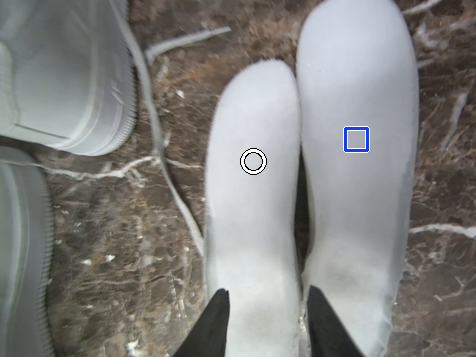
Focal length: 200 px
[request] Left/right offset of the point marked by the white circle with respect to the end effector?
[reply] 1.0cm to the left
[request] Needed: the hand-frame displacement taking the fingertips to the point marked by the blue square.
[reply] 6.0cm to the right, then 5.3cm up, then 7.0cm forward
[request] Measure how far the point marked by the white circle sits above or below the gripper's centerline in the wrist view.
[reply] 3.1cm up
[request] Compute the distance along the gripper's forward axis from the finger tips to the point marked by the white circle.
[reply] ~8.9cm
